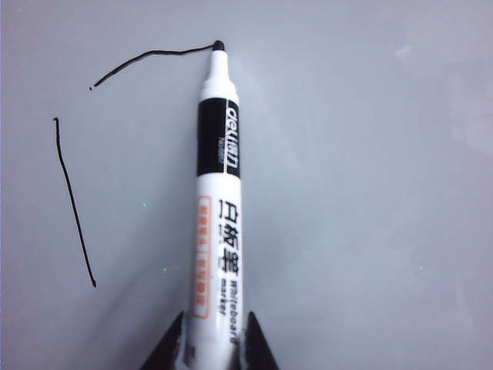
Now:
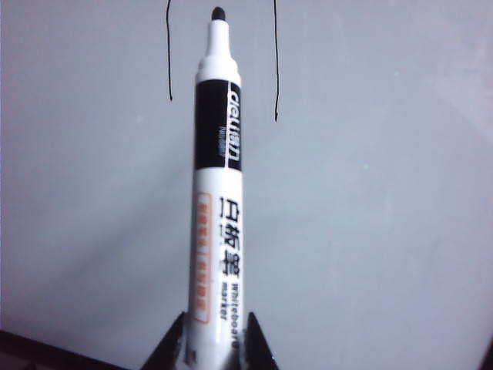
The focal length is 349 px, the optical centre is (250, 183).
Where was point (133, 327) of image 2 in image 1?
out of view
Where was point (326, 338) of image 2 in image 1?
out of view
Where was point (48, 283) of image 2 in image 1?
out of view
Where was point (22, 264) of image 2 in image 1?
out of view
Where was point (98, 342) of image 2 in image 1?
out of view
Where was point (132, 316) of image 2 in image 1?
out of view
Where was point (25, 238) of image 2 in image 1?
out of view
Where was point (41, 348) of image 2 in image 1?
out of view
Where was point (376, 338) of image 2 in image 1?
out of view
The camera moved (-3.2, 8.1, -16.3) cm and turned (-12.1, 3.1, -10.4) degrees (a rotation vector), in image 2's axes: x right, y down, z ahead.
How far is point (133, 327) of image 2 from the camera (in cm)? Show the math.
Match in image 1: out of view, so can't triangulate
Estimated depth ≈ 55.9 cm
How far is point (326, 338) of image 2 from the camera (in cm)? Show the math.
Match in image 1: out of view, so can't triangulate
Estimated depth ≈ 44.3 cm
